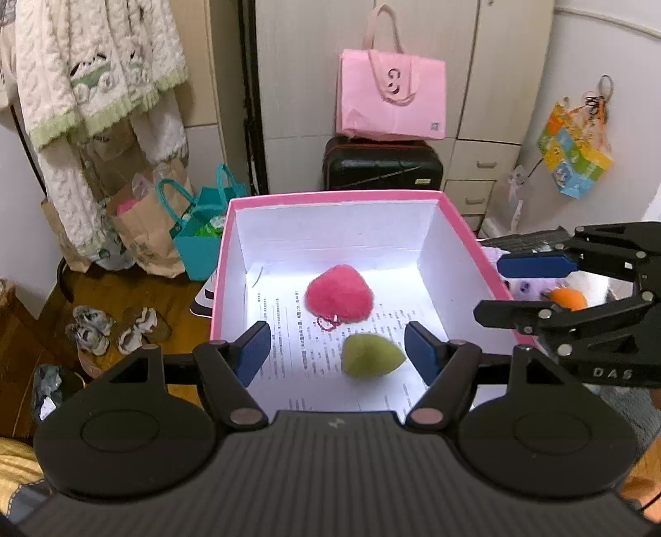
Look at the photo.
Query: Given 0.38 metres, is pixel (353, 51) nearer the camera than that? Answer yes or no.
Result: no
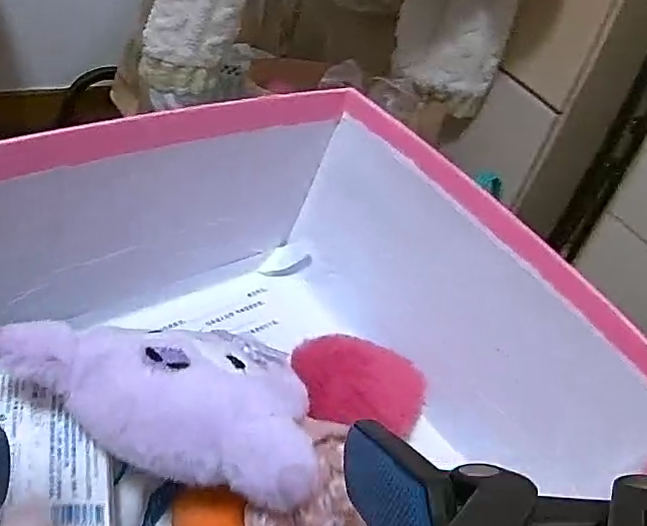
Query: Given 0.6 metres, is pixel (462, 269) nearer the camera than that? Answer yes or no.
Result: yes
